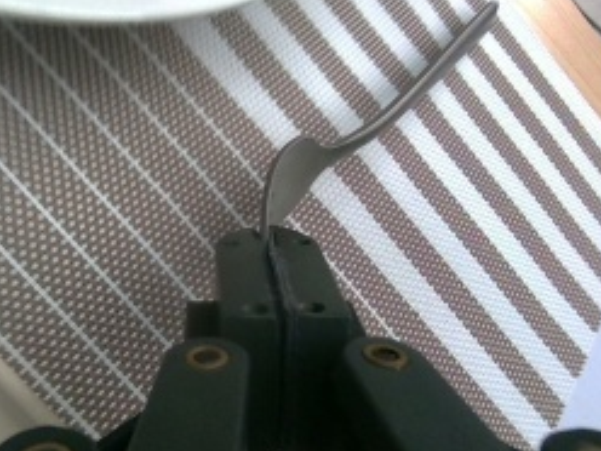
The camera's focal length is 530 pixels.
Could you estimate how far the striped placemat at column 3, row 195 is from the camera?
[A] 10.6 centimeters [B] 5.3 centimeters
[A] 10.6 centimeters
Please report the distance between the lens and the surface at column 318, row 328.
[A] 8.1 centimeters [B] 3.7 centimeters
[A] 8.1 centimeters
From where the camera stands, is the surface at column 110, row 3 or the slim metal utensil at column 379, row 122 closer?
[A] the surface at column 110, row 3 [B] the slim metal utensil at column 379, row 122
[A] the surface at column 110, row 3
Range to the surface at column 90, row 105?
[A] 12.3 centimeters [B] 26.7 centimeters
[A] 12.3 centimeters
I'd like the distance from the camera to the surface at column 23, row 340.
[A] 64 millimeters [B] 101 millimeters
[B] 101 millimeters
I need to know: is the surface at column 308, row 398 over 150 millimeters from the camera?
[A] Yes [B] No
[B] No
